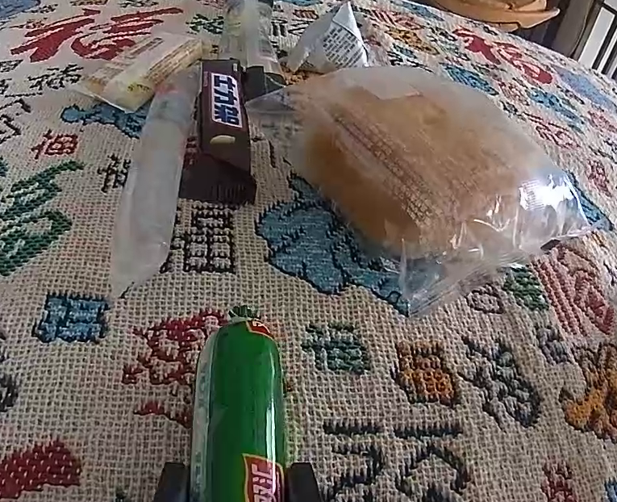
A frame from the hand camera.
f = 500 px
Measured from the camera, the yellow cracker packet at (140, 72) is 24.0 cm away.
Measured from the camera, the silver triangular pouch at (330, 39) is 29.5 cm away.
Measured from the camera, the brown chocolate bar at (221, 112) is 21.1 cm away.
Measured from the camera, the bagged bread roll at (414, 161) is 16.7 cm away.
Measured from the camera, point (327, 121) is 19.0 cm away.
Measured from the camera, point (232, 11) is 33.3 cm away.
